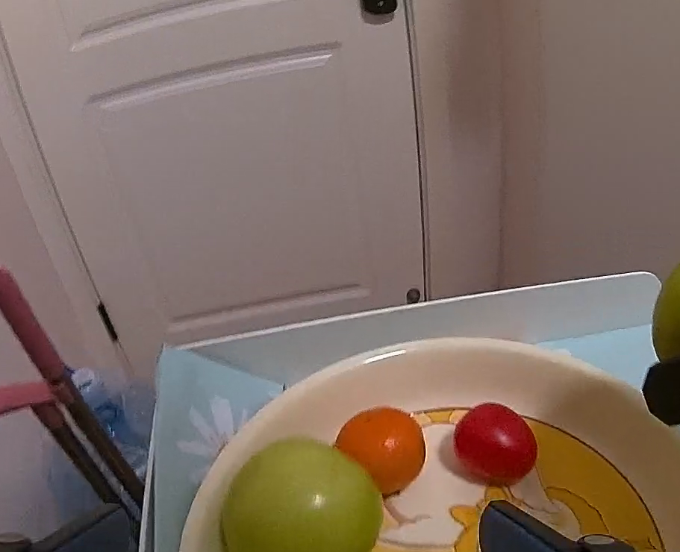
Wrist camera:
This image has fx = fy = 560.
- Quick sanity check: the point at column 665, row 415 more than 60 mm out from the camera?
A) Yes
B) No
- A)
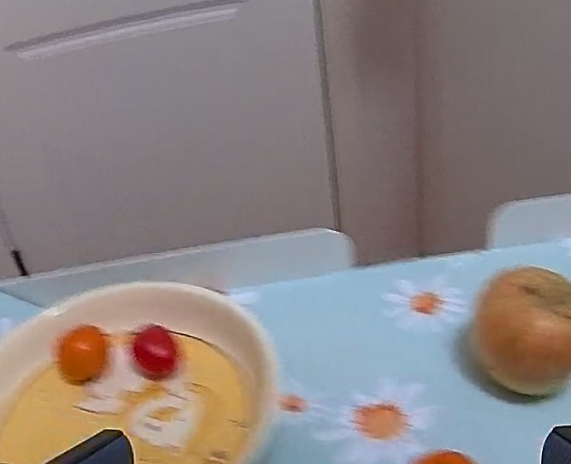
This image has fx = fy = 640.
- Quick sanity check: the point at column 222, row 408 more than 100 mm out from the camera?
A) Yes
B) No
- A)
